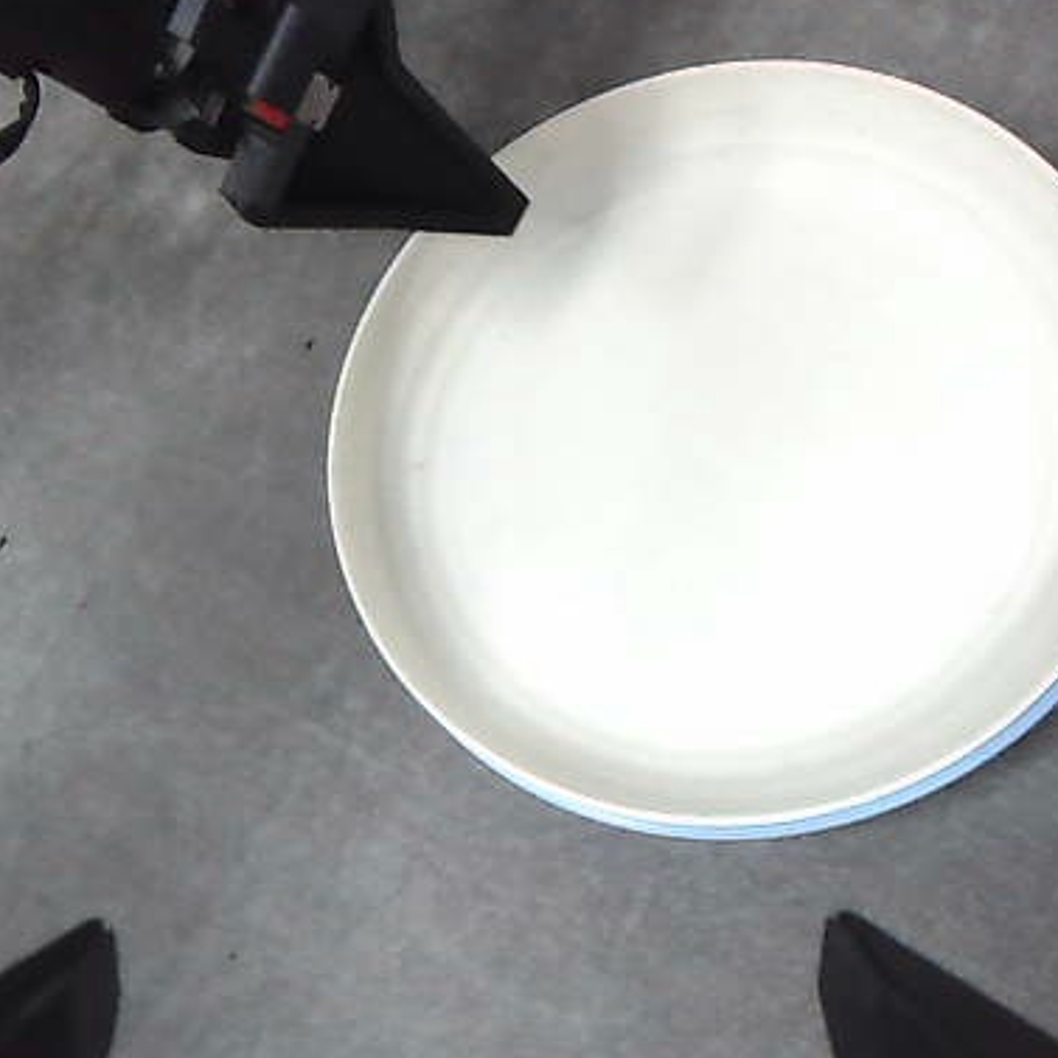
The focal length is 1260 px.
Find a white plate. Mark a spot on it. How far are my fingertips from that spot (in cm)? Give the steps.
Where the fingertips would meet: at (478, 959), depth: about 12.3 cm
White plate: at (747, 478), depth: about 33.9 cm
Forward = object depth - fingertip depth = 33.9 - 12.3 = 21.6 cm
Right of the fingertips: about 7.4 cm
Down from the fingertips: about -7.7 cm
Distance = sqrt(forward^2 + right^2 + down^2) = sqrt(21.6^2 + 7.4^2 + (-7.7)^2) = 24.1 cm
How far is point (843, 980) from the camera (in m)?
0.115
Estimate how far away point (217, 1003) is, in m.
0.345
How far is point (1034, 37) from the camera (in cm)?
36.0
